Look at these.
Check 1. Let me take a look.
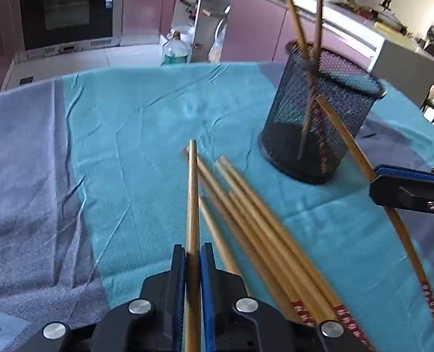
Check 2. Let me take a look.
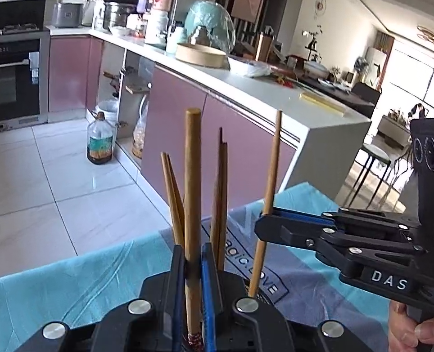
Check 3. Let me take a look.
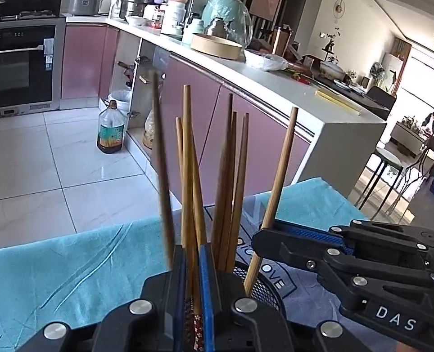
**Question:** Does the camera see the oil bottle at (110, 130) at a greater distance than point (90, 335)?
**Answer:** yes

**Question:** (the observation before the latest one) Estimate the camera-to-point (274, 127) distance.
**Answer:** approximately 78.0 cm

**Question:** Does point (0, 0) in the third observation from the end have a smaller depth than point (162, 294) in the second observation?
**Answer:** no

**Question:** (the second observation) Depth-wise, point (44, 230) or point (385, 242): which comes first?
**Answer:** point (385, 242)

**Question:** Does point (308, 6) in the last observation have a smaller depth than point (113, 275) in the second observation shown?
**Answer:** no

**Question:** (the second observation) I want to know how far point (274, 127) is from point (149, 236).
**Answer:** approximately 53.2 cm

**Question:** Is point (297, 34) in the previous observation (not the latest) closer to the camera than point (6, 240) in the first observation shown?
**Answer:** no

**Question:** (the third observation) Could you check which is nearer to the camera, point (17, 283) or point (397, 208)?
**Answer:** point (17, 283)

